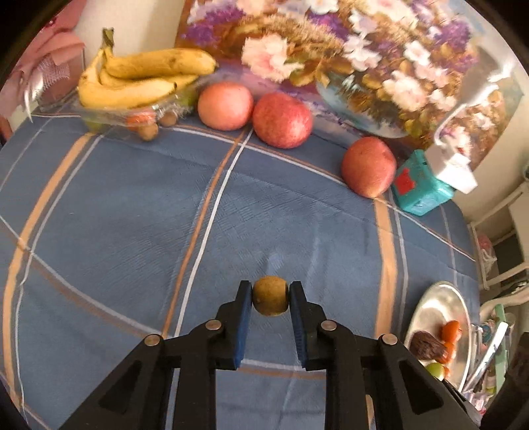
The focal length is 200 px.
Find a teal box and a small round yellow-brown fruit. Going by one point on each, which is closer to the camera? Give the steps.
Teal box: at (420, 185), depth ≈ 22.5 cm
Small round yellow-brown fruit: at (269, 296), depth ≈ 11.0 cm
Compare the depths: 11.0 < 22.5
Answer: small round yellow-brown fruit
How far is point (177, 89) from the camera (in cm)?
17.6
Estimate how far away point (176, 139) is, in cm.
20.4
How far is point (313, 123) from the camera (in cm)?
26.6
